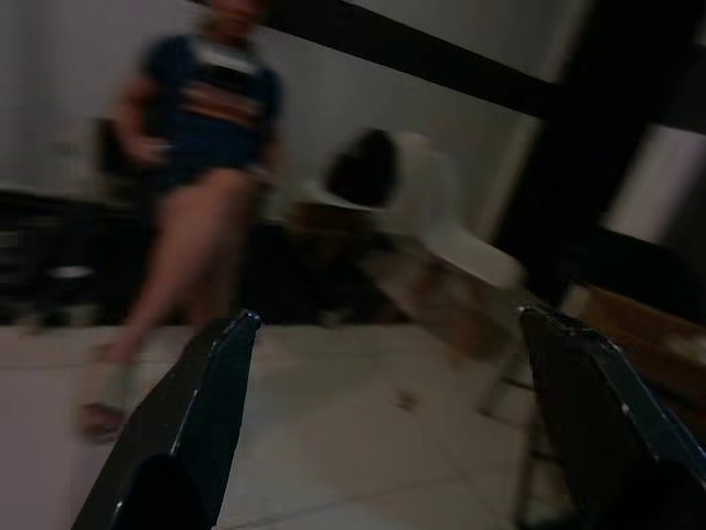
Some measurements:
Q: Which is nearest the camera out of the point at 166,409 and the point at 166,298?
A: point at 166,409
Q: Taking depth into account, what's the distance between the point at 166,298 and the point at 167,301? Measure in m.
A: 0.007
Q: Is the point at 616,410 in front of the point at 309,494, as seen from the camera?
A: Yes
